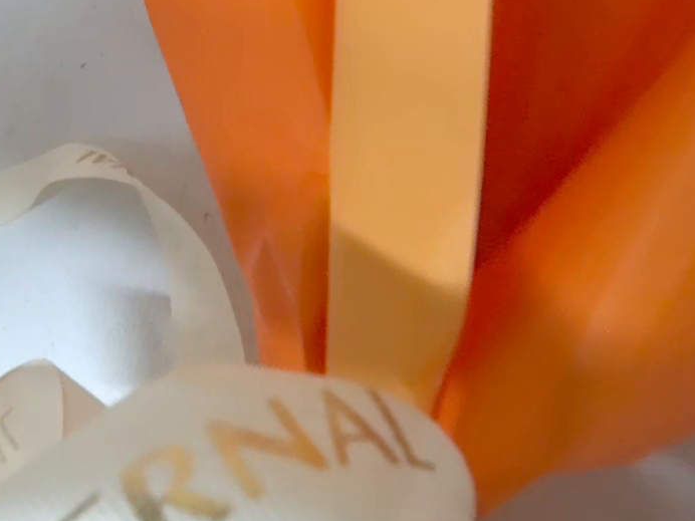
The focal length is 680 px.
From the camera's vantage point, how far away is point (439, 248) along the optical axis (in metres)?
0.095

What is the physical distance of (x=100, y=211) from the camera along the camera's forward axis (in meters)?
0.199

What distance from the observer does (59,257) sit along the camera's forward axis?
0.203m

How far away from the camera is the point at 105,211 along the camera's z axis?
0.197 m

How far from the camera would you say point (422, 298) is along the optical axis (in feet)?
0.324

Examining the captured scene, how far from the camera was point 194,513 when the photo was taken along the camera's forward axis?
0.189ft

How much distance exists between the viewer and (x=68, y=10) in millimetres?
218

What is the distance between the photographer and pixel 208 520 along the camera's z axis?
0.189 ft

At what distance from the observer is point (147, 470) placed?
5.9 cm
